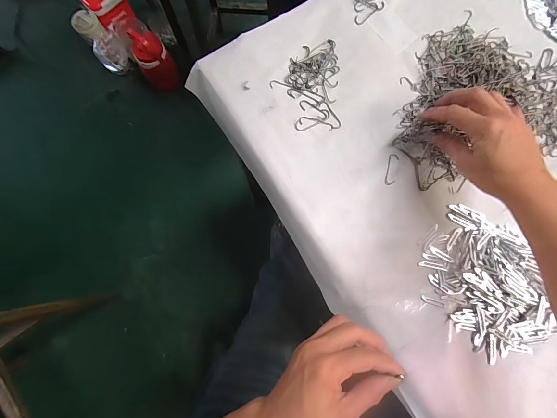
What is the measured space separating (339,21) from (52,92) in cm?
155.6

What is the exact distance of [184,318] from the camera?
121.5 centimetres

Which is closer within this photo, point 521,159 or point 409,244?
point 521,159

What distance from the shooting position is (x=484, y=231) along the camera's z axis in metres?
0.356

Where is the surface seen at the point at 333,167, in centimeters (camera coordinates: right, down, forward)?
(7.2, -5.4, 37.2)

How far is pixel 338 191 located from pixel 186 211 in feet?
3.334

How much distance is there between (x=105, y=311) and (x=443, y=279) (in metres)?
1.276

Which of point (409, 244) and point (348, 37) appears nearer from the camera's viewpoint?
point (409, 244)

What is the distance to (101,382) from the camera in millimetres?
1156

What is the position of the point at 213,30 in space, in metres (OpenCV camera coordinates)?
(-0.272, -0.750, 1.202)

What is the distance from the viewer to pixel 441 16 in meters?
0.413

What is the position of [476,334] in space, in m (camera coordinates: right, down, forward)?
(0.233, 0.148, 0.335)

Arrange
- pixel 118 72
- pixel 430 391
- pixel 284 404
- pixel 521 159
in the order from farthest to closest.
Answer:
pixel 118 72 > pixel 430 391 > pixel 521 159 > pixel 284 404

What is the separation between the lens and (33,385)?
1.060 m

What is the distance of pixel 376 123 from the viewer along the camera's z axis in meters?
0.381

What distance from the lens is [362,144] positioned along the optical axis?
376mm

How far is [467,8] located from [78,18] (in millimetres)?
1402

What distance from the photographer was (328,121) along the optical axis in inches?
15.05

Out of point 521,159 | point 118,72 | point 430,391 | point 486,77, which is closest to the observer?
point 521,159

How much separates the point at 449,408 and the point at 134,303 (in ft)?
3.743

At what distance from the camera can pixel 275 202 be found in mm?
386

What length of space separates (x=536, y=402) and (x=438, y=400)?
0.366 ft

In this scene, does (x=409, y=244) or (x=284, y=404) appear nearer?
(x=284, y=404)
